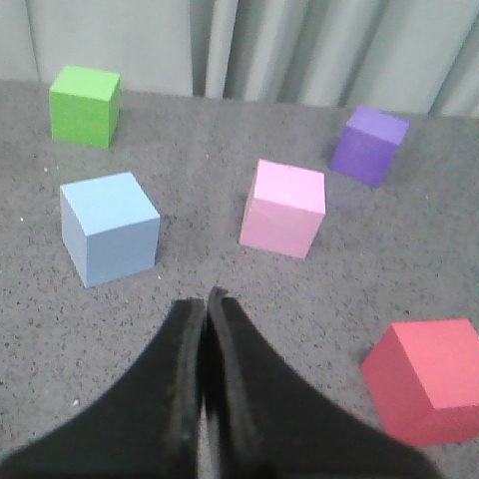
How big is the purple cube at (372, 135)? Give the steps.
Physical size ≈ 7.8 cm
Endpoints: (354, 177), (383, 113)
Apparent size = √((383 − 354)² + (177 − 113)²) = 70 px
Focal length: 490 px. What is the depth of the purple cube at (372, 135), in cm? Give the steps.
Distance from the camera = focal length × physical size ÷ apparent size = 490 × 7.8 ÷ 70 = 54.6 cm
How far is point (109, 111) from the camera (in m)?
0.507
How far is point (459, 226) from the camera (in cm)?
52.4
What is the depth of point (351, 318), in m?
0.407
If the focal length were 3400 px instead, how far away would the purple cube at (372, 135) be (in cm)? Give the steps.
Distance from the camera = focal length × physical size ÷ apparent size = 3400 × 7.8 ÷ 70 = 378.9 cm
